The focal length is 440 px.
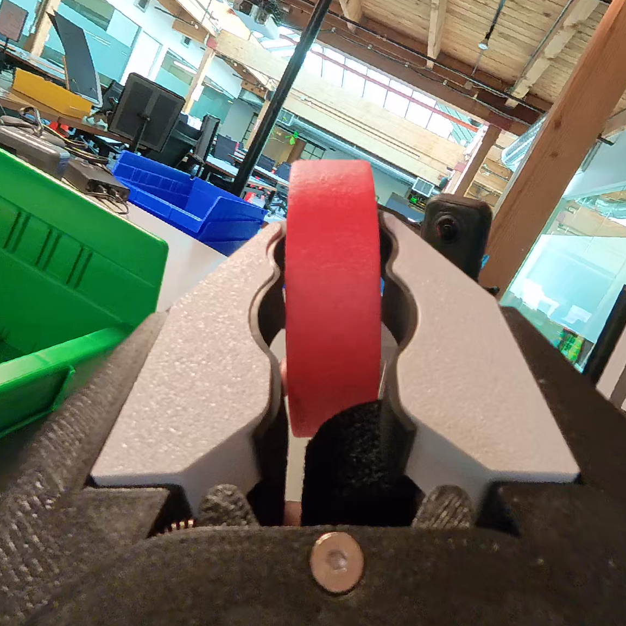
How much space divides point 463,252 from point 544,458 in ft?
0.80

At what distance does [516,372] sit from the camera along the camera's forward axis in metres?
0.08

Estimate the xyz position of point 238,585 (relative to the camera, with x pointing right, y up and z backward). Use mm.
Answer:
(-8, -29, -53)

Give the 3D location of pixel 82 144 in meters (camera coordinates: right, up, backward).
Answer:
(-0.348, 0.262, -0.655)

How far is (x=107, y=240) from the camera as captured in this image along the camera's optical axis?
264 mm

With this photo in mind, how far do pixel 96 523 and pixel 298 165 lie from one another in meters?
0.10

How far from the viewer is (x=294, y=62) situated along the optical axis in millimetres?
1474

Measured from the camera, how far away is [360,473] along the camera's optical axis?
9.5 cm

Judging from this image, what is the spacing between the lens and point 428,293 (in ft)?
0.32

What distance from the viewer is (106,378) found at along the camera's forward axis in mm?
83

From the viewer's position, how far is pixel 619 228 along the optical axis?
13.347 ft

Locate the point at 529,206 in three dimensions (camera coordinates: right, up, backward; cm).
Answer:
(83.9, 43.0, -161.4)

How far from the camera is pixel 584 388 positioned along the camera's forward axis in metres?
0.07

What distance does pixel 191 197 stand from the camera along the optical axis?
1067 mm
